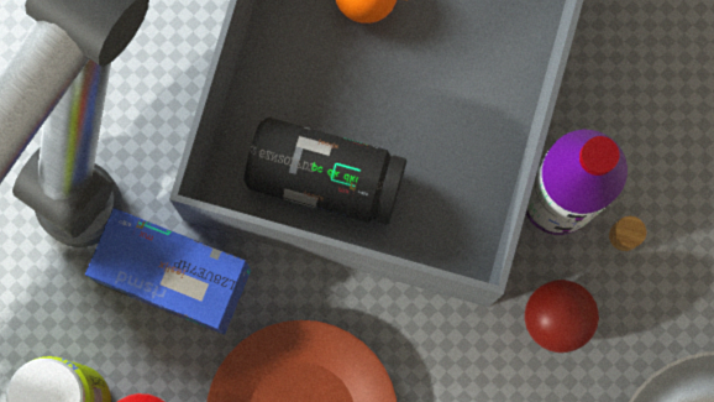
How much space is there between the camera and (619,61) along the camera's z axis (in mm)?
1387

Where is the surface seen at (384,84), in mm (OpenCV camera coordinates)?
(26, -111, 1376)

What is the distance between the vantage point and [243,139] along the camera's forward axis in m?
1.364

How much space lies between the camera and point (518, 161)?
1.366 meters

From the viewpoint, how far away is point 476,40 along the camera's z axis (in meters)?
1.385

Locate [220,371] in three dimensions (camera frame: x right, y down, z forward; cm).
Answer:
(-12.6, 15.7, 130.9)

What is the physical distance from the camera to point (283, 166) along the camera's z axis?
4.238 feet

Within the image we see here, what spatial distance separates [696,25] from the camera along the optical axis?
54.88 inches

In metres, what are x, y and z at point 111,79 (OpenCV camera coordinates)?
(-0.237, -0.117, 1.375)

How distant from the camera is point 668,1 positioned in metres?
1.397

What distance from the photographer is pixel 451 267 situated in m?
1.347

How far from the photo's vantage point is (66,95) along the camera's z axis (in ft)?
3.569
